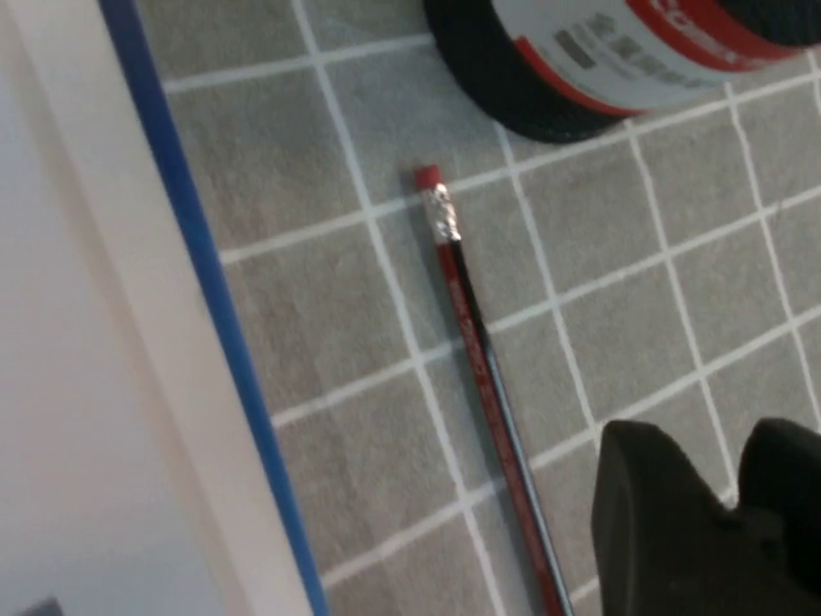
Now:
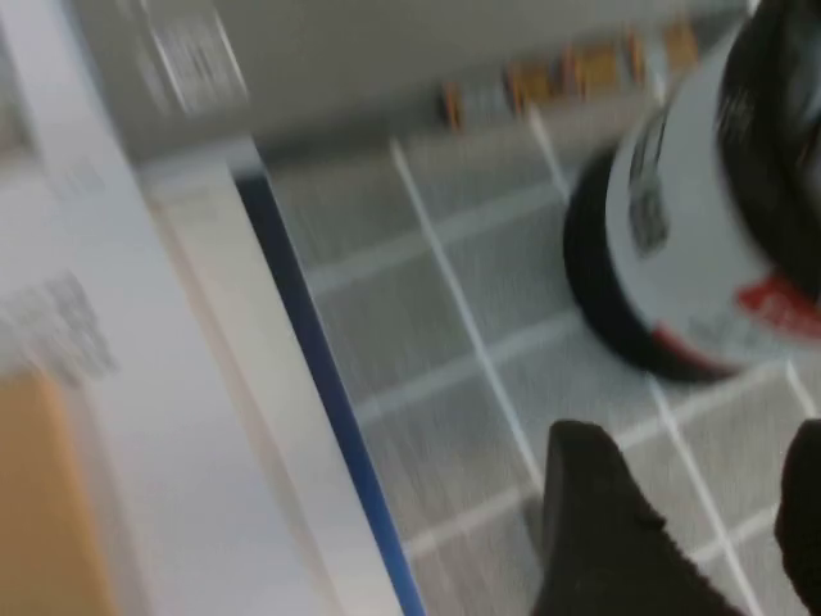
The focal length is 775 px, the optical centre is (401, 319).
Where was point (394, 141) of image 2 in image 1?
out of view
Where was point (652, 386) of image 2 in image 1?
[500, 135]
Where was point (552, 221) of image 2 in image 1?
out of view
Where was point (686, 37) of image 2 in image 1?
out of view
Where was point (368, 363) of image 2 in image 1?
[171, 35]
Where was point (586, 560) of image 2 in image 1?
on the gripper
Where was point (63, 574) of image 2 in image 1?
out of view
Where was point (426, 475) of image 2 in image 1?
[235, 184]
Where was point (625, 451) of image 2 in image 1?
[464, 196]
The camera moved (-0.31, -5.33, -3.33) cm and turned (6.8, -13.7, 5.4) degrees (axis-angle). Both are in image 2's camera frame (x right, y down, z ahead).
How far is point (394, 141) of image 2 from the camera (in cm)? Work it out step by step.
In image 1: out of view, so can't triangulate
Depth ≈ 24.4 cm
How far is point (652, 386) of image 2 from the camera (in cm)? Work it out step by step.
In image 1: (500, 135)
Lens distortion: small
Corrected for the turn = (500, 135) rotated by (-6.8, 13.7, -5.4) degrees = (679, 205)
Parallax in y = 205 - 386 = -181 px
Pixels from centre = 205 - 319 = -114 px
Depth = (focal length * move down - pixels from centre * move ahead) / parallax = (775 * (-5.33) - (-114) * (-3.33)) / (-181) = (-4130.75 - 379.62) / (-181) = -4510.37 / (-181) = 24.9 cm
